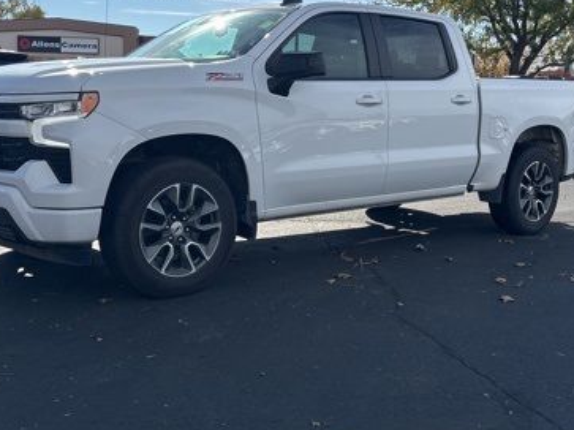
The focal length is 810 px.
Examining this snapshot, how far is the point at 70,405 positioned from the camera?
390 centimetres

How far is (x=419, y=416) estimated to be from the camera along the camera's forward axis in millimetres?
3856

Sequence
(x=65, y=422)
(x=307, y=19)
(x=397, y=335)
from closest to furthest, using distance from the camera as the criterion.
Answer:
(x=65, y=422) → (x=397, y=335) → (x=307, y=19)

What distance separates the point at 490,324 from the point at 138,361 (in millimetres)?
2235

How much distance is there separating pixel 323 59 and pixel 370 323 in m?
1.98

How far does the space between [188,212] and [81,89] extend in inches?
43.4

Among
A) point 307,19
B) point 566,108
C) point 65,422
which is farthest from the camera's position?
point 566,108

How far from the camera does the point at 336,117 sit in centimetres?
617

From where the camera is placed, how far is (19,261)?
21.2ft

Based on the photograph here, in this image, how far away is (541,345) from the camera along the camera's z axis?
191 inches

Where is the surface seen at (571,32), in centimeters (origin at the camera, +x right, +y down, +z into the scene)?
(871, -558, 2422)

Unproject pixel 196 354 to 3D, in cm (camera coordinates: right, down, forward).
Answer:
(-50, 77, 454)

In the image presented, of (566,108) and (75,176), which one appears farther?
(566,108)

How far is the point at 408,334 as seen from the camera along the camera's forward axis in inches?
195

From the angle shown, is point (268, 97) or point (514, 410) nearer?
point (514, 410)

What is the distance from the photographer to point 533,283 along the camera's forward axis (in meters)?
6.22

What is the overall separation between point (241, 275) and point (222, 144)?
112 cm

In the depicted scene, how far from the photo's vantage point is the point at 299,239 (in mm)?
7778

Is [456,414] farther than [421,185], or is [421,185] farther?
[421,185]

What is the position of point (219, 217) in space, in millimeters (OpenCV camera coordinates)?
(-469, 14, 5601)

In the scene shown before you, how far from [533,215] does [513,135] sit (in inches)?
36.8

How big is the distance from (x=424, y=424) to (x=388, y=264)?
2980mm

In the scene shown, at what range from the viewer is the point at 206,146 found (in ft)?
18.6
